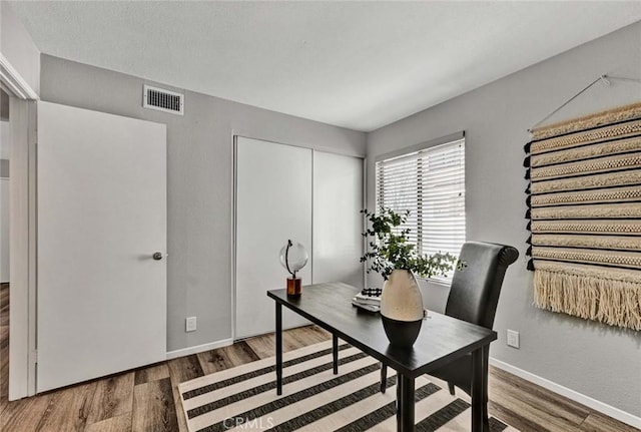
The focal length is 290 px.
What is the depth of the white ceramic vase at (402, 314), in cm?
110.1
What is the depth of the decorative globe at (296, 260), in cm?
193.7
